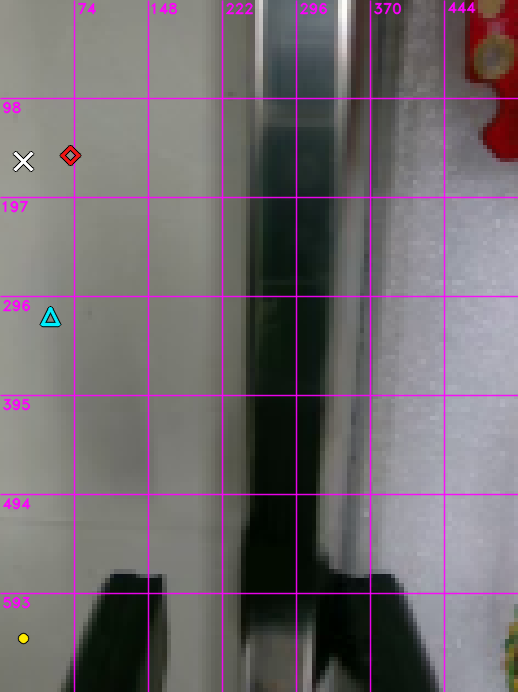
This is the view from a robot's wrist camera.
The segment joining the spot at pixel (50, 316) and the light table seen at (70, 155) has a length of 3 centimetres.
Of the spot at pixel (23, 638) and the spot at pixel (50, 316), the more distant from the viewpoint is the spot at pixel (23, 638).
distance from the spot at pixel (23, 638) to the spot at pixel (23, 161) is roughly 11 centimetres
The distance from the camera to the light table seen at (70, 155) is 10 centimetres.
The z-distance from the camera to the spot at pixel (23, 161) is 10 centimetres.
